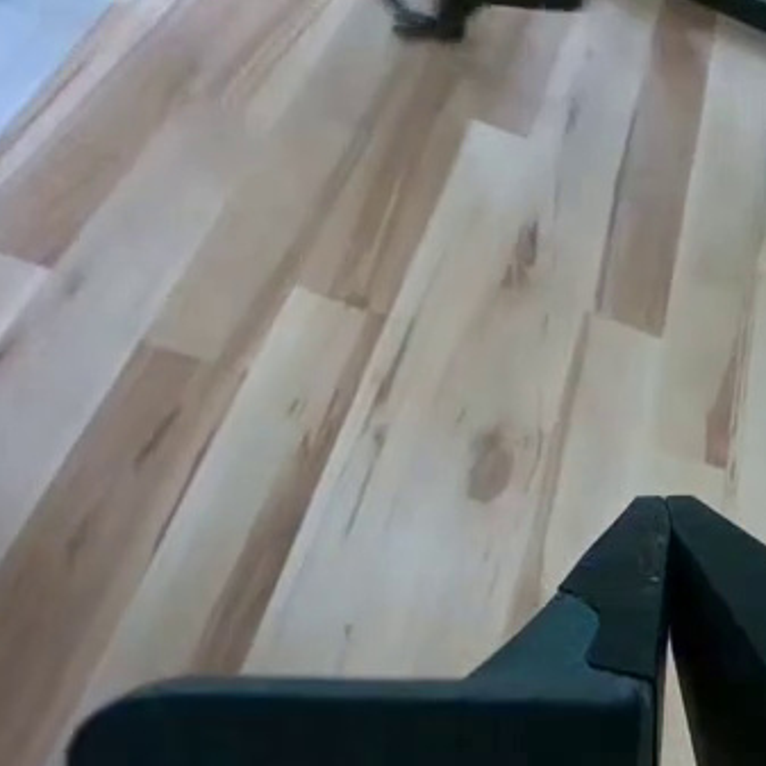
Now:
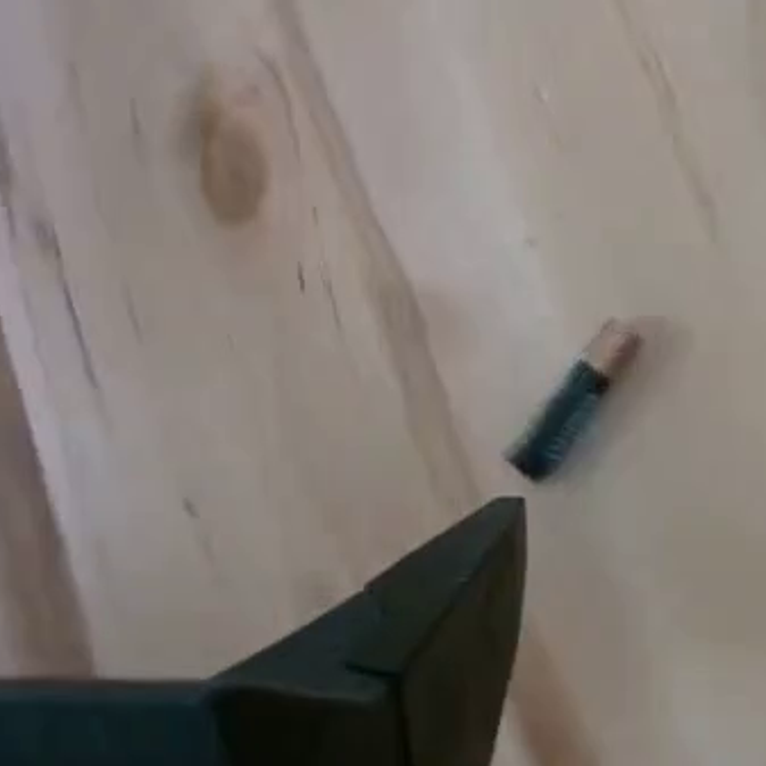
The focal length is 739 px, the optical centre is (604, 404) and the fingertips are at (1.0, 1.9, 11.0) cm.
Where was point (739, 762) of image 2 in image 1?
out of view
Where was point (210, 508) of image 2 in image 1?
[360, 635]
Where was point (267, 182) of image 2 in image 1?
[504, 488]
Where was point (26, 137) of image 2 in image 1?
[403, 389]
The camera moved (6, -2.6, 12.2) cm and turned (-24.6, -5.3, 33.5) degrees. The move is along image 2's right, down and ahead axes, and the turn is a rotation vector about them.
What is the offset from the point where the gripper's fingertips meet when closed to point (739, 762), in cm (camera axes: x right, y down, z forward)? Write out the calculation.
Same point in image 1: out of view, so can't triangulate
Depth ≈ 17.8 cm
Right of the camera = (x - centre x) · depth / focal length = (739 - 604) · 17.8 / 739 = 3.3 cm
Down from the camera = (y - centre y) · depth / focal length = (762 - 404) · 17.8 / 739 = 8.6 cm
From the fingertips = (right, down, depth) - fingertips = (3.3, 8.6, 17.8) - (1.0, 1.9, 11.0) = (2.3, 6.7, 6.8) cm
Between the fingers? no
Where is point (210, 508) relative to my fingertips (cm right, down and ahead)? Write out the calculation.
Same point in image 1: (360, 635)
Lens distortion: small
Without the rotation = (360, 635) rotated by (24.6, 5.3, -33.5) degrees = (511, 395)
Parallax in x = 511 - 210 = 301 px
Pixels from centre = 511 - 604 = -93 px
Depth = (focal length · move right - pixels from centre · move ahead) / parallax = (739 · 6 - (-93) · 12.2) / 301 = (4434 - (-1134.6)) / 301 = 5568.6 / 301 = 18.5 cm
Right of the camera = (x - centre x) · depth / focal length = (210 - 604) · 18.5 / 739 = -9.9 cm
Down from the camera = (y - centre y) · depth / focal length = (508 - 404) · 18.5 / 739 = 2.6 cm
From the fingertips = (right, down, depth) - fingertips = (-9.9, 2.6, 18.5) - (1.0, 1.9, 11.0) = (-10.9, 0.7, 7.5) cm
Between the fingers? no
